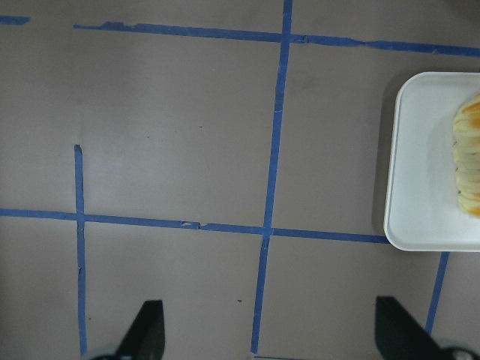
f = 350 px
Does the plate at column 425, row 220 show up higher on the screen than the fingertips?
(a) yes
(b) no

a

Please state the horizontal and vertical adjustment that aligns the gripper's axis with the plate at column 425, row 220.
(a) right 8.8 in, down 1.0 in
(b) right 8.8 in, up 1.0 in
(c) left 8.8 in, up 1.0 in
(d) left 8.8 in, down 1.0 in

a

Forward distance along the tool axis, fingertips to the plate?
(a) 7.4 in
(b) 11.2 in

b

